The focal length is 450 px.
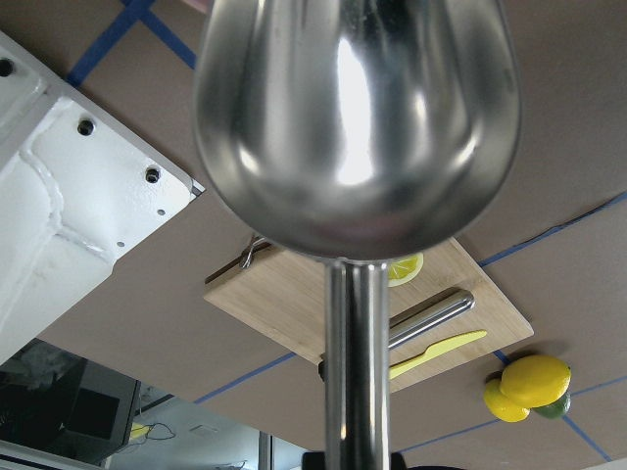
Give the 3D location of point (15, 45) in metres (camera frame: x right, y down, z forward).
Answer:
(-0.200, -0.126, 0.300)

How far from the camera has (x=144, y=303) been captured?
505mm

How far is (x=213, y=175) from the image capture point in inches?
5.27

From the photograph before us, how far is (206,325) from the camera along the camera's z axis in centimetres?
54.0

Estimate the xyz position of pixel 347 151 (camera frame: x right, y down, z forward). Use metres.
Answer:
(0.009, -0.024, 0.129)

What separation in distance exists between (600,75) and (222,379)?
0.552 meters

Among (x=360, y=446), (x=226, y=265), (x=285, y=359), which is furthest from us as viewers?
(x=285, y=359)

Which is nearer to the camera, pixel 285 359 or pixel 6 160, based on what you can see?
pixel 6 160

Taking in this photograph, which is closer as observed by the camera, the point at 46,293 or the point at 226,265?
the point at 46,293

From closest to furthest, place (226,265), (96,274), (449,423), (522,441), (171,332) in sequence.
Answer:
(96,274)
(226,265)
(171,332)
(449,423)
(522,441)

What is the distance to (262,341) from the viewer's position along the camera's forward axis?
22.44 inches

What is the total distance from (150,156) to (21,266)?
0.140 m

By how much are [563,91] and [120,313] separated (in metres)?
0.490

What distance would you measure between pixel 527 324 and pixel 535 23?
365mm

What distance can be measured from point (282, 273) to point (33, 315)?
0.710ft

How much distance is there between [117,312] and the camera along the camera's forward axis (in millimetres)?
515

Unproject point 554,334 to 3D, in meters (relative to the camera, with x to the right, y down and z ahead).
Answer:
(0.315, 0.133, 0.594)

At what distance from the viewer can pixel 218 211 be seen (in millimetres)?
419

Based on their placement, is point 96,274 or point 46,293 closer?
point 46,293

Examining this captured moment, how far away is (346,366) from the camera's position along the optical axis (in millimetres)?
101

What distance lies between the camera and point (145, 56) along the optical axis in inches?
12.48

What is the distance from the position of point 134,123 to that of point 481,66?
0.293 m

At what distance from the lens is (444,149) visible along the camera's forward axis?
0.131m
